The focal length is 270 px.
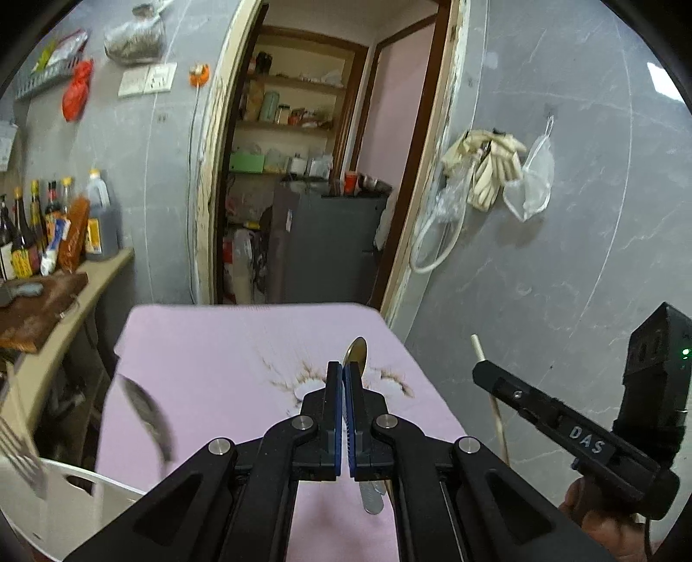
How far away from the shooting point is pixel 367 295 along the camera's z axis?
1485mm

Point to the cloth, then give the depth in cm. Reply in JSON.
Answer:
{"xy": [208, 368], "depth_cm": 34.0}

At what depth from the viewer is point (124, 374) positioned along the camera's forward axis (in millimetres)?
274

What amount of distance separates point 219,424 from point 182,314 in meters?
0.23

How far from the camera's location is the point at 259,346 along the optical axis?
40.7cm

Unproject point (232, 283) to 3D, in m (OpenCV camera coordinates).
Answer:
(-0.736, -0.121, 1.691)

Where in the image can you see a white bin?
(78, 497)

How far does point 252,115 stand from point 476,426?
2203mm

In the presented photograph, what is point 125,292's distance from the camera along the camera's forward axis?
649mm

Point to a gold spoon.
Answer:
(356, 356)

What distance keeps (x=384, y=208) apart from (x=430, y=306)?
55.6 cm

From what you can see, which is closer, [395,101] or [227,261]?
[395,101]

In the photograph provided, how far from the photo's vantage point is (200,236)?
688 millimetres

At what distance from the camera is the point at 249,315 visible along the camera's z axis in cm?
46.0

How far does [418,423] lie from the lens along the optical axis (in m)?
0.33

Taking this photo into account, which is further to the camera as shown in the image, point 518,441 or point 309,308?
point 518,441

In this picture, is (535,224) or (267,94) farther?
(267,94)

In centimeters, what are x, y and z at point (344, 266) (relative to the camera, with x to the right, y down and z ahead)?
(1.3, -17.6, 134.2)

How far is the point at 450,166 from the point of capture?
0.73 m

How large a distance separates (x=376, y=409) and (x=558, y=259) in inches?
28.30
